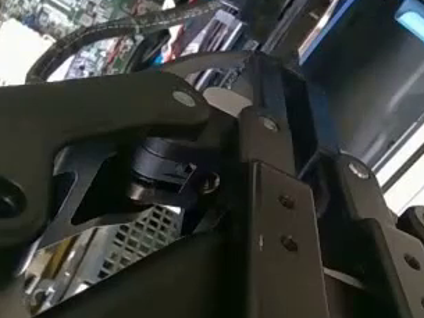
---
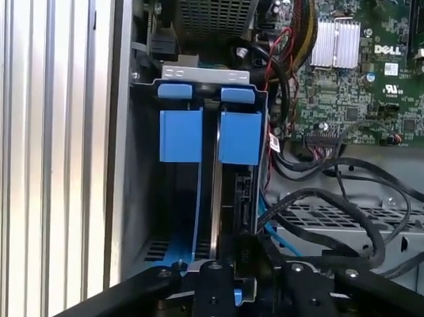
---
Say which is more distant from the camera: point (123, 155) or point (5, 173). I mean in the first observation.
Point (123, 155) lies farther out.
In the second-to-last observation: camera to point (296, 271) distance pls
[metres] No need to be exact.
Depth: 0.08 metres.
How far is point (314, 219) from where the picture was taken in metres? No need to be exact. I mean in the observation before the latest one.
The camera is 0.09 metres from point (314, 219).
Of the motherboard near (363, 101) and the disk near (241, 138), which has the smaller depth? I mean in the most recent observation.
Pretty sure it's the disk.
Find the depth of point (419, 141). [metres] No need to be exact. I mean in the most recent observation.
0.30 metres or so.
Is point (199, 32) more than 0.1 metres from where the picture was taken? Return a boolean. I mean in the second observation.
True
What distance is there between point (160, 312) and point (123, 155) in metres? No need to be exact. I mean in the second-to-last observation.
roughly 0.04 metres
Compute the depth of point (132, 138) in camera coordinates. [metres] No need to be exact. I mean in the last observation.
Around 0.16 metres.
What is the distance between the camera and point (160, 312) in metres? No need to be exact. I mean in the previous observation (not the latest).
I'd estimate 0.07 metres.
